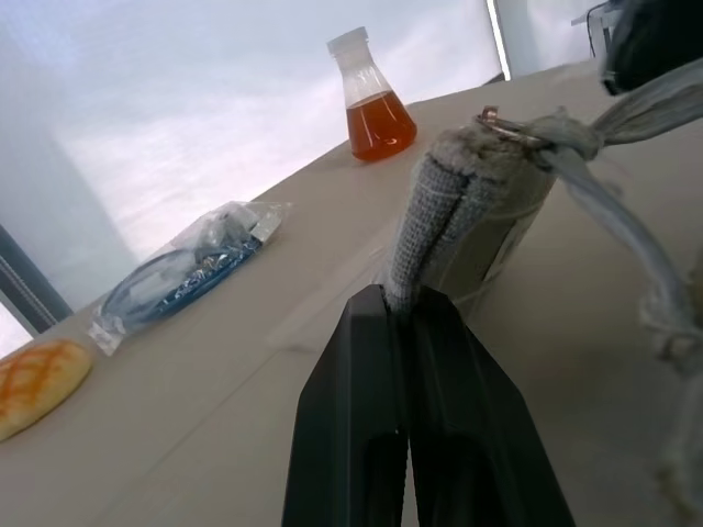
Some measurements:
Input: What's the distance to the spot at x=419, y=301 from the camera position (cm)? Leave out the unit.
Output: 7.6
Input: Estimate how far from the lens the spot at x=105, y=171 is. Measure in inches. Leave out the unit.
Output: 30.7
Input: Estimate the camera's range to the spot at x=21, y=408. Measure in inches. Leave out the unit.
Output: 15.1
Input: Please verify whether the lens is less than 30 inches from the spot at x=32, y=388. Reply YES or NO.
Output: YES.
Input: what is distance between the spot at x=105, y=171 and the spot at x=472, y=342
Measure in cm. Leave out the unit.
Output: 87.3
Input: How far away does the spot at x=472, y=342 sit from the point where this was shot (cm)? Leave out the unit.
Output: 7.0
